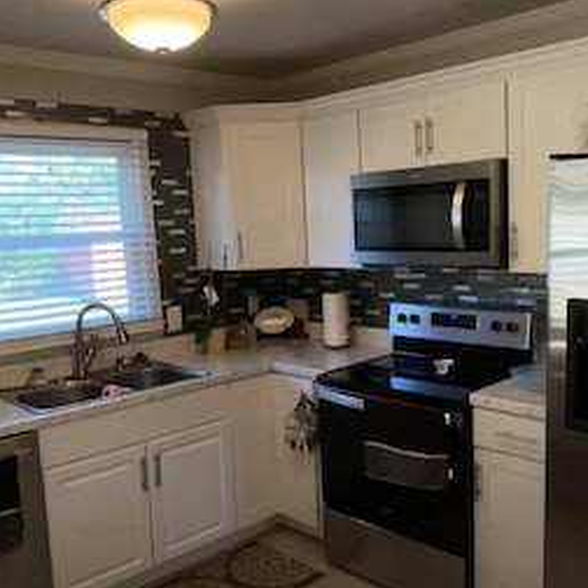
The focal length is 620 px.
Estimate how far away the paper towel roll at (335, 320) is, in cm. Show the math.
Opposite edges: (335, 290), (336, 349)
Real span ≈ 32.6 cm
Span in pixels = √((336 - 335)² + (349 - 290)²) = 59 px
Distance from the camera = focal length × real span / span in pixels = 620 × 32.6 / 59 = 342.6 cm
